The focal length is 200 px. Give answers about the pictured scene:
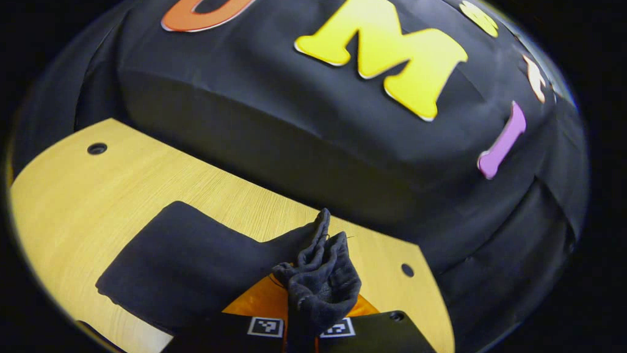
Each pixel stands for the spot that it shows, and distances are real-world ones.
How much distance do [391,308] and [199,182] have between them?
479 mm

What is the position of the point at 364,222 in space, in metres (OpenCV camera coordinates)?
(0.144, 0.146, 0.522)

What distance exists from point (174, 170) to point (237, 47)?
33.1 cm

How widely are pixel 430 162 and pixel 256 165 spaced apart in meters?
0.434

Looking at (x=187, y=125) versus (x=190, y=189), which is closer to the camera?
(x=190, y=189)

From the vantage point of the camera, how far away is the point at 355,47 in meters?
0.320

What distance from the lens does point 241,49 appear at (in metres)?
0.313

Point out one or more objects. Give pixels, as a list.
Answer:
- table (71, 208)
- jeans (187, 264)

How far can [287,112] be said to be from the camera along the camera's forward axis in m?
0.382

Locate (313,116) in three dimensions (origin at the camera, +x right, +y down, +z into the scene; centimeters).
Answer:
(0.1, -14.1, 38.7)

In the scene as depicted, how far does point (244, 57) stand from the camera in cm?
32.3

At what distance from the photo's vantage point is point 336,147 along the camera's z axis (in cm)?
41.9

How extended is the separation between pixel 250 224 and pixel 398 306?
0.347 metres

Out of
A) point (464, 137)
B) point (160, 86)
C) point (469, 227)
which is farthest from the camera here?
point (469, 227)

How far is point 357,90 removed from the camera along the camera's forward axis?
36.3cm

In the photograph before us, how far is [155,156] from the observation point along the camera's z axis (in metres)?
0.344

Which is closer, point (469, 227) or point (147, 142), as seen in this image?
point (147, 142)

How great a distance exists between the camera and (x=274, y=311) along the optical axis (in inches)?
2.69
